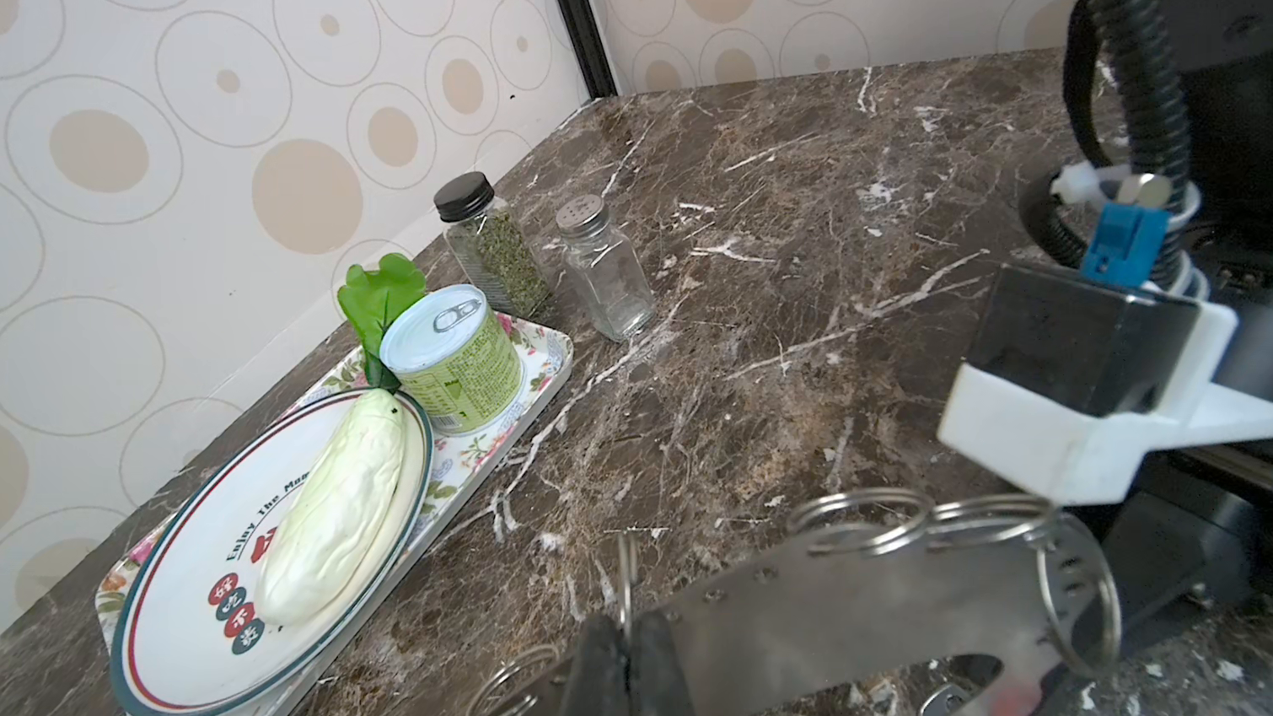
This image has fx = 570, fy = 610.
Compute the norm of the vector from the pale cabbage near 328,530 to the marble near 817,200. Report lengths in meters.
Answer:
It comes to 0.385 meters.
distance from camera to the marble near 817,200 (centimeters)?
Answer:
43.5 centimeters, roughly.
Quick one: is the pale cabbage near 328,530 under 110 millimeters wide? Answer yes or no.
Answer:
Yes.
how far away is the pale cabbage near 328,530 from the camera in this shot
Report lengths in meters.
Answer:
The pale cabbage near 328,530 sits about 0.297 meters away.
